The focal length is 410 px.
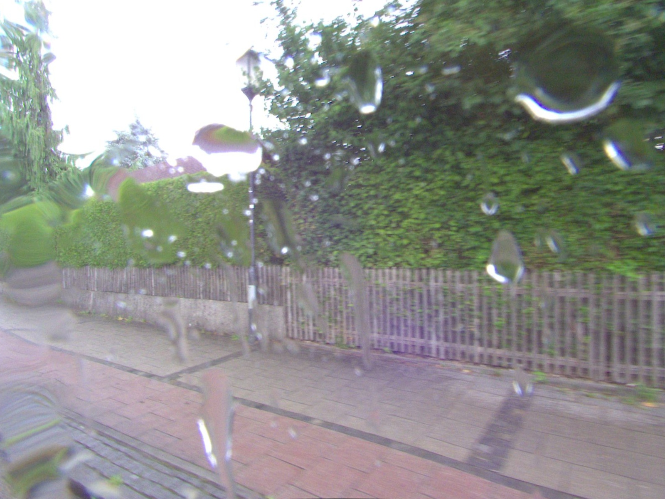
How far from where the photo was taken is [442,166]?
4.58 metres

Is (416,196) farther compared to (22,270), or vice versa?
(22,270)

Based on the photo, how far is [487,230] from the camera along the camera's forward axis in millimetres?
4438

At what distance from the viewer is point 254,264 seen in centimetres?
609

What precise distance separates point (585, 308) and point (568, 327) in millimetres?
237

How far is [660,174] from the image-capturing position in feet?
11.7

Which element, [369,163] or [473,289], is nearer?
[473,289]

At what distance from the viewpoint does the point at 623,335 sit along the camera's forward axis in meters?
3.63

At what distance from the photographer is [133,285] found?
8.49 metres

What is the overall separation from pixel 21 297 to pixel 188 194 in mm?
9041

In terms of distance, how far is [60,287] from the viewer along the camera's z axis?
10677 millimetres

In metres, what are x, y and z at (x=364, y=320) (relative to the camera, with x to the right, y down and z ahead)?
(0.40, 0.86, 5.13)

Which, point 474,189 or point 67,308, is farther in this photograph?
point 67,308

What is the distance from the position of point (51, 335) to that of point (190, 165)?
7.35m

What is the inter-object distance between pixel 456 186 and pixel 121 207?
713 cm

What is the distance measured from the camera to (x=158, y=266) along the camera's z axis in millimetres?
7871

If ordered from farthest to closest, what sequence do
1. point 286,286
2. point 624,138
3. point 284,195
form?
point 284,195, point 286,286, point 624,138

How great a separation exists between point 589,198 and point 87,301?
1013cm

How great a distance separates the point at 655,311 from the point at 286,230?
14.3 ft

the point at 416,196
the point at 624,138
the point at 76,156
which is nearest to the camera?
the point at 624,138

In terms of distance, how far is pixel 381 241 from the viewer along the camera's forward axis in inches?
200

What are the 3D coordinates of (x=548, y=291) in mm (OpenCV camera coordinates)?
(2116, 396, 3966)

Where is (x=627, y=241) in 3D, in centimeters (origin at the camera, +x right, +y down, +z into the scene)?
(273, -7, 374)
